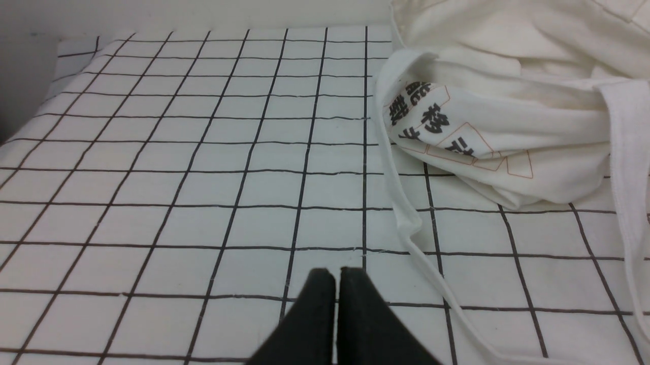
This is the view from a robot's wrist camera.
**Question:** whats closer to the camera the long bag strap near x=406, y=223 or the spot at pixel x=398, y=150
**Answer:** The long bag strap near x=406, y=223

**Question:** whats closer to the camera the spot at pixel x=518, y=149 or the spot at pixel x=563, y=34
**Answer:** The spot at pixel x=518, y=149

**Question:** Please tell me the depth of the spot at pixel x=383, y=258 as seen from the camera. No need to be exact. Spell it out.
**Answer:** Twenty-nine centimetres

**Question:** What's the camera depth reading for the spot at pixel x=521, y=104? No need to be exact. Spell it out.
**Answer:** Twenty-seven centimetres

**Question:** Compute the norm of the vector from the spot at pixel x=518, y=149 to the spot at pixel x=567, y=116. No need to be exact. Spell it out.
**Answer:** Three centimetres

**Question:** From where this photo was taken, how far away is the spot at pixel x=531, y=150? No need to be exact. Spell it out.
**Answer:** Twenty-nine centimetres

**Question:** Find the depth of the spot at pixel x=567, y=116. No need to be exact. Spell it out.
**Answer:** Twenty-six centimetres

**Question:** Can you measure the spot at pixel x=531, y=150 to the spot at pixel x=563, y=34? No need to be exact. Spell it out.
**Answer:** Thirteen centimetres

